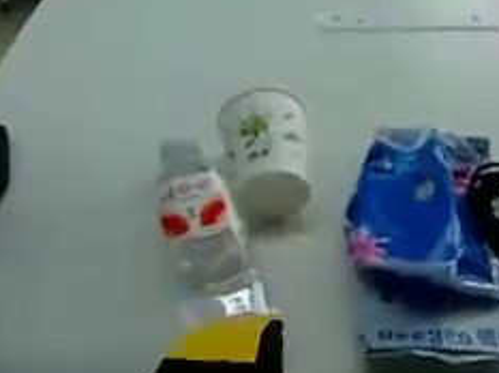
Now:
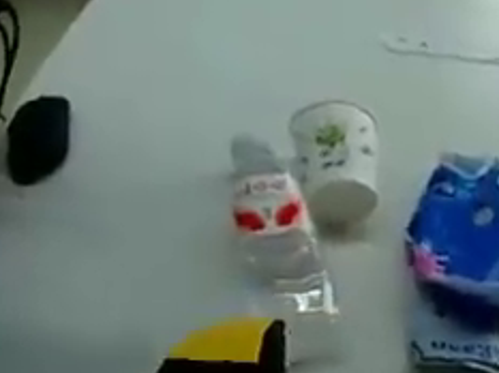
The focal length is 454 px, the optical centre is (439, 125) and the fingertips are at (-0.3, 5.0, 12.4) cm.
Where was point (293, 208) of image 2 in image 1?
[218, 206]
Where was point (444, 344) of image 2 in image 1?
[391, 332]
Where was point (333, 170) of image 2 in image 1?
[258, 161]
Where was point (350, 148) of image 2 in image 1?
[273, 137]
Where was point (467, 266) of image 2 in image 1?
[409, 247]
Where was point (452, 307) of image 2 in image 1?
[399, 292]
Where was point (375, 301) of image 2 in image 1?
[318, 294]
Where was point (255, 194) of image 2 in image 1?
[179, 196]
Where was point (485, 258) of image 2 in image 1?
[427, 236]
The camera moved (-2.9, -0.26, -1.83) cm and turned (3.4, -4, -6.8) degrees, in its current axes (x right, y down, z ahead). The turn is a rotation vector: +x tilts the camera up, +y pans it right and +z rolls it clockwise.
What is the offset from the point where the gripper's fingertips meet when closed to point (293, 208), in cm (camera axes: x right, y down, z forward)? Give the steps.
Same point in image 1: (218, 206)
Lens distortion: too large to triangulate
Depth by eye ≈ 26.6 cm
Right of the camera ≈ -9.0 cm
Down from the camera ≈ 5.1 cm
From the fingertips = (right, down, depth) - fingertips = (-9.0, 5.1, 26.6) - (-0.3, 5.0, 12.4) = (-8.7, 0.1, 14.2) cm
If I closed now, would that point be between the fingertips? no
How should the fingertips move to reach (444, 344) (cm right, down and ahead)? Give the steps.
Same point in image 1: (391, 332)
Lens distortion: too large to triangulate
Depth by eye ≈ 25.6 cm
Right of the camera ≈ 0.3 cm
Down from the camera ≈ 13.4 cm
From the fingertips = (right, down, depth) - fingertips = (0.3, 13.4, 25.6) - (-0.3, 5.0, 12.4) = (0.6, 8.4, 13.2) cm
If I closed now, would that point be between the fingertips? no
